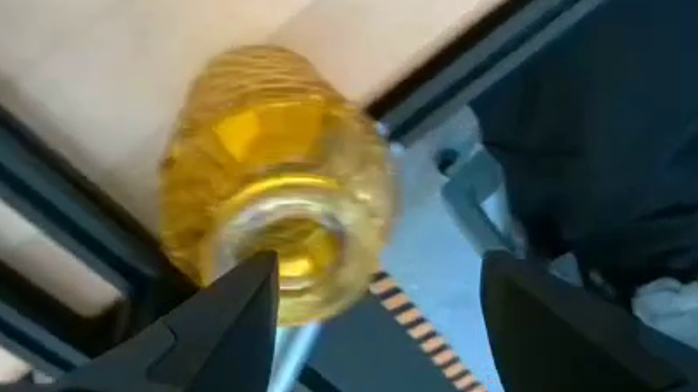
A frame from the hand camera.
lens-to-point <419, 35> distance (centimetres) = 23
camera depth of point <49, 24> (centimetres) = 20
nearest to cam (point <589, 208>|point <297, 67>) = point <297, 67>
nearest pick (point <311, 375>, point <219, 311>) = point <219, 311>
point <196, 314> depth estimate (centimetres) = 8
